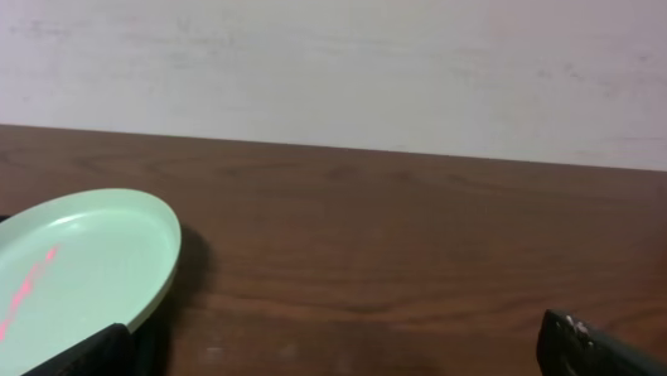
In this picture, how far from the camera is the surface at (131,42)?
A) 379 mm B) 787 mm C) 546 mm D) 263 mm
C
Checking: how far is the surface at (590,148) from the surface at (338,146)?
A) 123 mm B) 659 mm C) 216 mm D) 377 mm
D
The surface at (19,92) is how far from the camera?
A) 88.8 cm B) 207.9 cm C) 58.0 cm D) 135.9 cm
C
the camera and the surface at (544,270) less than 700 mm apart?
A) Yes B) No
A
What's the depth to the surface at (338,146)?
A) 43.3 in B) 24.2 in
B
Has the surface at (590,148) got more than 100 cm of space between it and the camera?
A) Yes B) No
B
